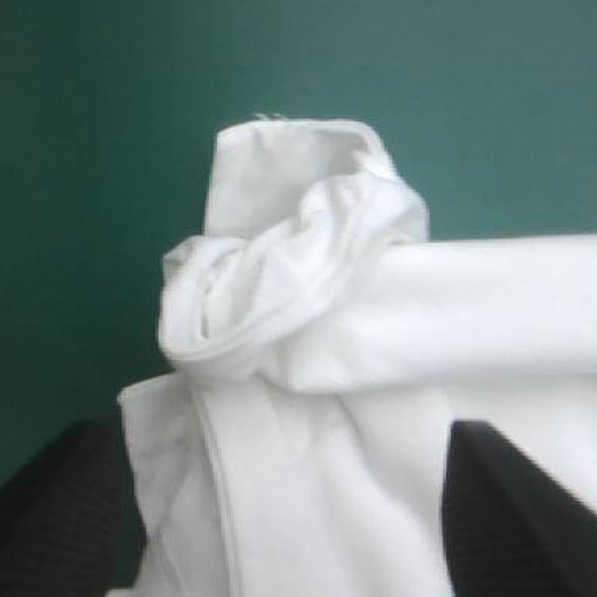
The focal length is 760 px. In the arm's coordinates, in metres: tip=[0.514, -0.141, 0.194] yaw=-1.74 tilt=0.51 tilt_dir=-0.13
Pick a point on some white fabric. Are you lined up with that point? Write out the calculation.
White fabric: pixel (326, 336)
Spot straight below the gripper: (293, 433)
Gap right in the picture ≈ 0.009 m
Gap up in the picture ≈ 0.028 m
Picture right, in the arm's axes = (cos(yaw), sin(yaw)) = (cos(-1.74), sin(-1.74)) = (-0.168, -0.986)
Picture up, in the arm's axes = (-sin(yaw), cos(yaw)) = (0.986, -0.168)
Move = gap right × picture right + gap up × picture up = 0.009 × (-0.168, -0.986) + 0.028 × (0.986, -0.168) = (0.026, -0.014) m
Goal = tip + move = (0.514, -0.141) + (0.026, -0.014) = (0.540, -0.155) m
Distance to move = √(0.026² + (-0.014)²) = 0.030 m
Lined up (within 0.02 m)? 0.030 ≥ 0.02, so no
